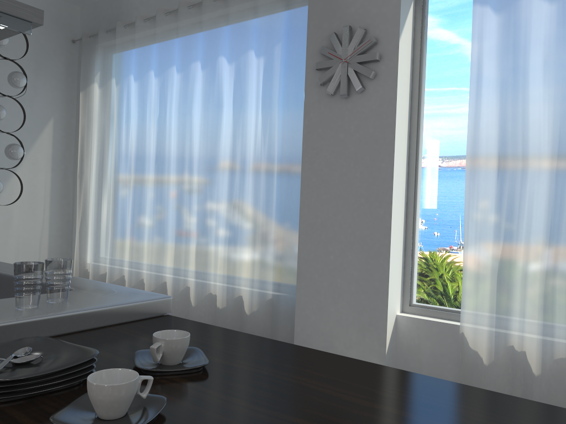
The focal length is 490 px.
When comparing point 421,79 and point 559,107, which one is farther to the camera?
point 421,79

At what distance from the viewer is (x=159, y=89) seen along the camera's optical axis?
4.79 m

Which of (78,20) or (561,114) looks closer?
(561,114)

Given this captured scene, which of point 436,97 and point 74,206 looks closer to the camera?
point 436,97

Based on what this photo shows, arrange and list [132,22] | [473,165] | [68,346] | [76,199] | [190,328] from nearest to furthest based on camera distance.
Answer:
[68,346] < [190,328] < [473,165] < [132,22] < [76,199]

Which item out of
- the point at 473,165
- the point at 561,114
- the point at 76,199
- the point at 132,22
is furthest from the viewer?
the point at 76,199

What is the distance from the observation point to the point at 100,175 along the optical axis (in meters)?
5.36

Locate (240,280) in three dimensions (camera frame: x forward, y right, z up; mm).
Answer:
(4216, -368, -592)

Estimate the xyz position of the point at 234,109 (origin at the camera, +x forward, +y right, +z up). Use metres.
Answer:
(4.20, -0.42, 0.88)

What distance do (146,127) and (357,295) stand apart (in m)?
2.85

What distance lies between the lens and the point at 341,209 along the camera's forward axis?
3.52 meters

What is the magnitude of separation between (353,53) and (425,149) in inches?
33.2

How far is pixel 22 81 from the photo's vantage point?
4593mm

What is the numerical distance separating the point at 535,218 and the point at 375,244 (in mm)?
999

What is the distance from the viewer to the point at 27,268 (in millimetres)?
1248

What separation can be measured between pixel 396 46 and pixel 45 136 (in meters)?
4.10

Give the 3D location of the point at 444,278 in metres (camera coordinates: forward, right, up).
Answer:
(3.36, 1.11, -0.46)

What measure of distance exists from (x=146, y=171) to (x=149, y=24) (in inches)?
59.1

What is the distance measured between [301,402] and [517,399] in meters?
0.42

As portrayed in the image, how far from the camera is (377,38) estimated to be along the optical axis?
11.1 ft

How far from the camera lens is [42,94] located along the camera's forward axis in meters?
5.48

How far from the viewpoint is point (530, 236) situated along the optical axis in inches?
114

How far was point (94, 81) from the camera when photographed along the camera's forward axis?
5518 millimetres
